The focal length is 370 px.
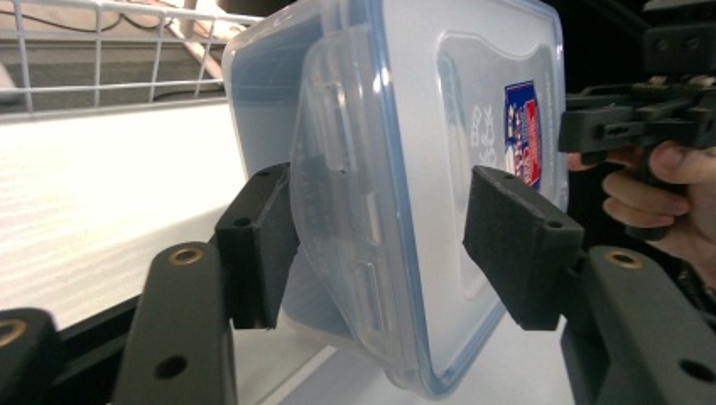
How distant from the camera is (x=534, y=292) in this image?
0.280 ft

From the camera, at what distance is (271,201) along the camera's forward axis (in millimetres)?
92

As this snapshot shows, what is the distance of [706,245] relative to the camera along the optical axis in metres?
0.270

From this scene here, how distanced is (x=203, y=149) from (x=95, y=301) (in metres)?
0.222

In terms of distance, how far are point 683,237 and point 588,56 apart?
3.351 ft

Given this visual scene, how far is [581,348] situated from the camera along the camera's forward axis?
72 millimetres

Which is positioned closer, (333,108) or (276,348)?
(333,108)

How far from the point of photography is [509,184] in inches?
3.91

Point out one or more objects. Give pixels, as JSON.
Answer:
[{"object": "container", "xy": [423, 110]}]

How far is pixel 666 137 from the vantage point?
21.2cm

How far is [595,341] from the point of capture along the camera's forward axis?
0.070 metres

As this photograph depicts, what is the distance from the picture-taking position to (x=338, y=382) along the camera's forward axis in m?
0.349

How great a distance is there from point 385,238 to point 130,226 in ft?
1.063

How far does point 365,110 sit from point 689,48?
26.5 centimetres

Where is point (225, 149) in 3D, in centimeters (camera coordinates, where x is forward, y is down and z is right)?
(47.4, -6.9, -17.2)

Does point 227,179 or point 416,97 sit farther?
point 227,179

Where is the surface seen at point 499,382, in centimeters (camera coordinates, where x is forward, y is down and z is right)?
(44.3, 21.8, 17.1)

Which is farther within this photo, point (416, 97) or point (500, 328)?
point (500, 328)
